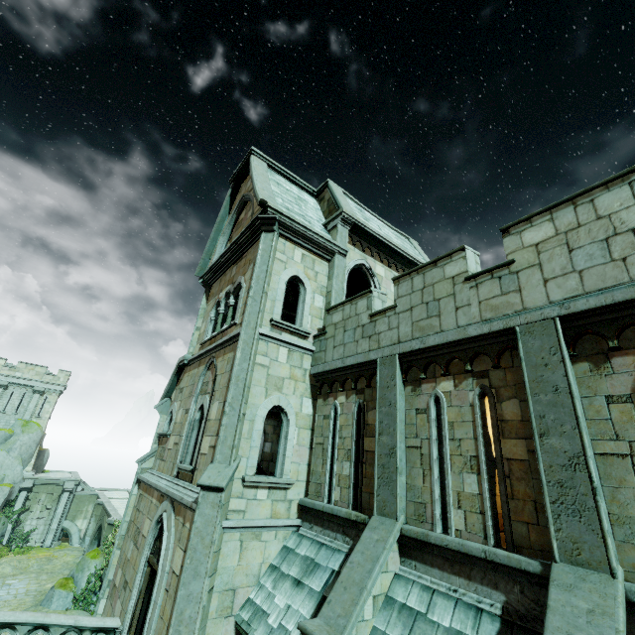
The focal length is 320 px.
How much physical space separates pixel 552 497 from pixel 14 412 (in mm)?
46002

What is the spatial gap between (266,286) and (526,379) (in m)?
7.12

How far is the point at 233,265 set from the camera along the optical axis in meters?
12.9

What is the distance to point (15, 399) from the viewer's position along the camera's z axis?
33562mm

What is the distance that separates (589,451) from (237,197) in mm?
15006

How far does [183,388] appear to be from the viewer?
12977 millimetres

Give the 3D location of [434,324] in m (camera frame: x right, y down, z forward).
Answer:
(2.55, 0.16, 6.95)

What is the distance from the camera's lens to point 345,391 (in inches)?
348

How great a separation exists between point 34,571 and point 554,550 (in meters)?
39.0

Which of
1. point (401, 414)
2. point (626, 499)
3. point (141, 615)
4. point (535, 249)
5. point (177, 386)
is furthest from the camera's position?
point (177, 386)

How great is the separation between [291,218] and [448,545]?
9539 millimetres

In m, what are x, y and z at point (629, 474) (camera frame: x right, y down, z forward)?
(4.00, 2.01, 4.07)

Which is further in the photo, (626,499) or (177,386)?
(177,386)

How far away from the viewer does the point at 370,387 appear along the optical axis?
8.14 metres

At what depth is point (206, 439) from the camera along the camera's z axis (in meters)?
9.15

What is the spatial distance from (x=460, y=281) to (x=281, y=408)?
5894 millimetres

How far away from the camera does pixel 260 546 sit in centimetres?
782

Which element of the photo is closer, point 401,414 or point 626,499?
point 626,499

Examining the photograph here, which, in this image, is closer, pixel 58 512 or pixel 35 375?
pixel 58 512

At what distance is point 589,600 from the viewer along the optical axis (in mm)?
3660

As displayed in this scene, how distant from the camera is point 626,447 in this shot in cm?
416

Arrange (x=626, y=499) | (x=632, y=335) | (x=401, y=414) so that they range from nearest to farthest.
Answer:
1. (x=626, y=499)
2. (x=632, y=335)
3. (x=401, y=414)

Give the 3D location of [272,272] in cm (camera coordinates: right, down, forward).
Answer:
(-147, -147, 1035)
